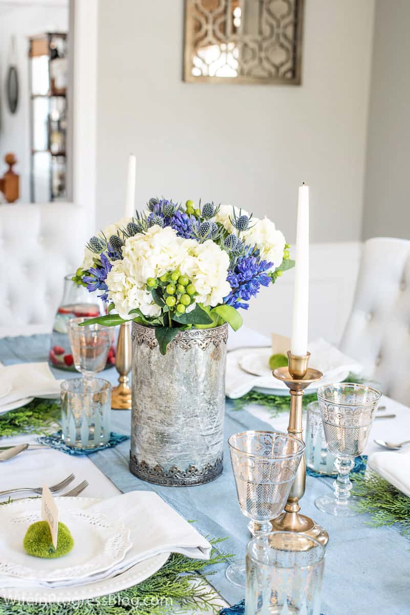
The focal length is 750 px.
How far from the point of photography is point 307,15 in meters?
3.35

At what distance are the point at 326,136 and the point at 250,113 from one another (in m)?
0.41

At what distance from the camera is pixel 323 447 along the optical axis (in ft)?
3.91

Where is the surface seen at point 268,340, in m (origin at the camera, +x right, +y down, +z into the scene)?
(0.17, 0.09, 1.95)

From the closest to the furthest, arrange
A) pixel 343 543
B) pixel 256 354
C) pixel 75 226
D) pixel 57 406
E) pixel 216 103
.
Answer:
1. pixel 343 543
2. pixel 57 406
3. pixel 256 354
4. pixel 75 226
5. pixel 216 103

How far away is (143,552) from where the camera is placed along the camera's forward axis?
0.85m

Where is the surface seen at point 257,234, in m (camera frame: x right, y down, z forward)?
(0.08, -0.11, 1.09)

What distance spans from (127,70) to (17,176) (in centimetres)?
355

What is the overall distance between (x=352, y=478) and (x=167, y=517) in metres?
0.36

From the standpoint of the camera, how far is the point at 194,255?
99cm

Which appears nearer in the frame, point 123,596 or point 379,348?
point 123,596

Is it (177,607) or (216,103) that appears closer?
(177,607)

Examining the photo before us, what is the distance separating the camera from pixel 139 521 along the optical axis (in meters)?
0.93

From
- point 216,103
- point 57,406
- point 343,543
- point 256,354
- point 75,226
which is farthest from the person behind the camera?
point 216,103

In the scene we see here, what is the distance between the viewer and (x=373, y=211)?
11.8ft

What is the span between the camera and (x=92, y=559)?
2.76 ft

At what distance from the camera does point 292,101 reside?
11.2ft

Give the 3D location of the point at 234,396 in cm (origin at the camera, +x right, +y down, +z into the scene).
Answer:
(6, 17, 146)

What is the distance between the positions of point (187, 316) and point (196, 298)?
48 millimetres

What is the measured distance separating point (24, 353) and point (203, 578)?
1.05 metres

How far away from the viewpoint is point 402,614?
812 millimetres

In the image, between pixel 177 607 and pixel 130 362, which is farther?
pixel 130 362
